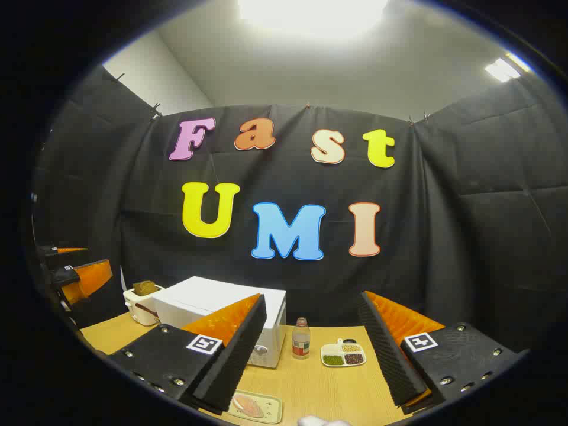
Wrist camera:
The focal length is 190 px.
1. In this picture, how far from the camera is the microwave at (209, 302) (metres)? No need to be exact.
The depth is 0.51 metres.
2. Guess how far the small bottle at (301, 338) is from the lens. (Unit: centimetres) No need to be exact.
Close to 49 centimetres.
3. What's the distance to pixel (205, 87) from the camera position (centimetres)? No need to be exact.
That's 193 centimetres.
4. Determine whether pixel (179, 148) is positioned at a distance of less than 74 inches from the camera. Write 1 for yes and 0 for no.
1
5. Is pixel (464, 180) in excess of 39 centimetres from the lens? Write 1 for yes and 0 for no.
1
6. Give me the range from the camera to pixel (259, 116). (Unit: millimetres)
Looks like 1007 millimetres.
